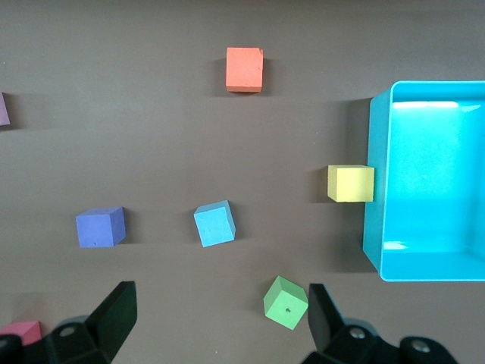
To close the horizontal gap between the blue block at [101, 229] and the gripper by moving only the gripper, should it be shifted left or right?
Left
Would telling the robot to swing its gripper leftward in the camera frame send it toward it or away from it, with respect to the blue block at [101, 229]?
Toward it
